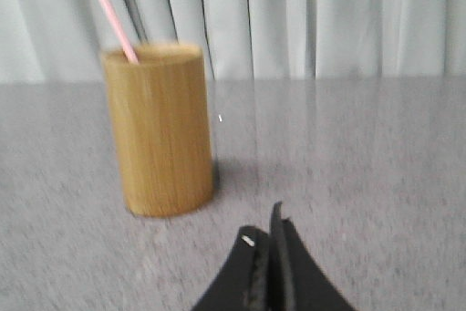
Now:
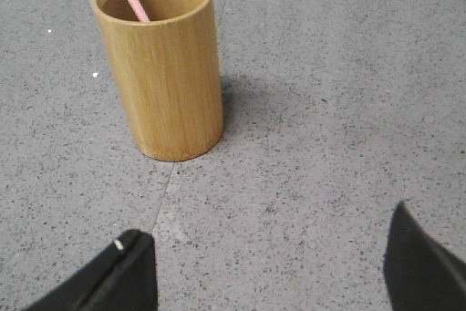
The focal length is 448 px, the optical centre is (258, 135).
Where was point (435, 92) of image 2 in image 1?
[412, 163]
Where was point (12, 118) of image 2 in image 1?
[9, 194]
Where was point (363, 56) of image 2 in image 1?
[343, 143]
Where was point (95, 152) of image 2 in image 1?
[85, 215]
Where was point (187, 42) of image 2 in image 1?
[180, 84]
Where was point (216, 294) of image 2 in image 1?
out of view
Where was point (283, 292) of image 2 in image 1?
out of view
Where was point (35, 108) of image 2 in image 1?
[32, 187]
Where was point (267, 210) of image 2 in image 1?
hidden
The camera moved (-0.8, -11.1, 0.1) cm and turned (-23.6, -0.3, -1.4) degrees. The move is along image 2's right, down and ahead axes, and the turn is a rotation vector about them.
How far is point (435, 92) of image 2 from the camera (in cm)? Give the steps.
Same point in image 1: (412, 163)
Lens distortion: small
Corrected for the turn = (412, 163) rotated by (23.6, 0.3, 1.4) degrees = (426, -24)
Shift in y = -24 − 92 = -116 px
Pixels from centre = -24 − 135 = -159 px
Depth = (focal length × move down − pixels from centre × move ahead) / shift = (448 × (-11.1) − (-159) × 0.1) / (-116) = (-4972.8 − (-15.9)) / (-116) = -4956.9 / (-116) = 42.7 cm
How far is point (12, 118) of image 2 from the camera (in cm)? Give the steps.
Same point in image 1: (9, 194)
Lens distortion: small
Corrected for the turn = (9, 194) rotated by (23.6, 0.3, 1.4) degrees = (4, -1)
Shift in y = -1 − 118 = -119 px
Pixels from centre = -1 − 135 = -136 px
Depth = (focal length × move down − pixels from centre × move ahead) / shift = (448 × (-11.1) − (-136) × 0.1) / (-119) = (-4972.8 − (-13.6)) / (-119) = -4959.2 / (-119) = 41.7 cm
